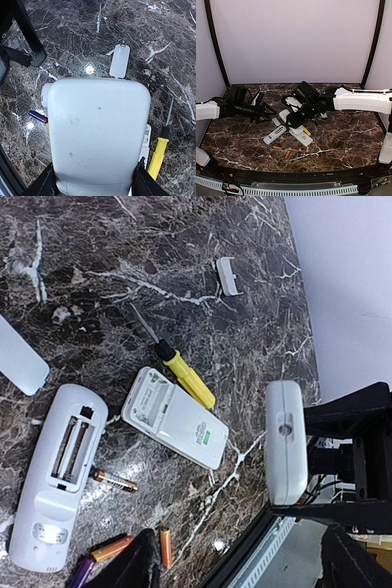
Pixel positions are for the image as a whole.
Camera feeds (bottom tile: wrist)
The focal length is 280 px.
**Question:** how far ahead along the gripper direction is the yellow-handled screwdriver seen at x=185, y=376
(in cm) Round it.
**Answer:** 20 cm.

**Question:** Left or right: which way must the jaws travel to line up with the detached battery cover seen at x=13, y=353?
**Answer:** Left.

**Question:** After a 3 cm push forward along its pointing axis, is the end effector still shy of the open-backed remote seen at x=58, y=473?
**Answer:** Yes.

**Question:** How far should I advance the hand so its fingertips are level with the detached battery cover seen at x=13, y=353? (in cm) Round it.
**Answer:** 8 cm.

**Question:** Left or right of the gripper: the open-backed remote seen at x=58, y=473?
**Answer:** Left.

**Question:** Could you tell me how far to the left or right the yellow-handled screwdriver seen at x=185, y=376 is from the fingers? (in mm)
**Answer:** Left 53 mm.

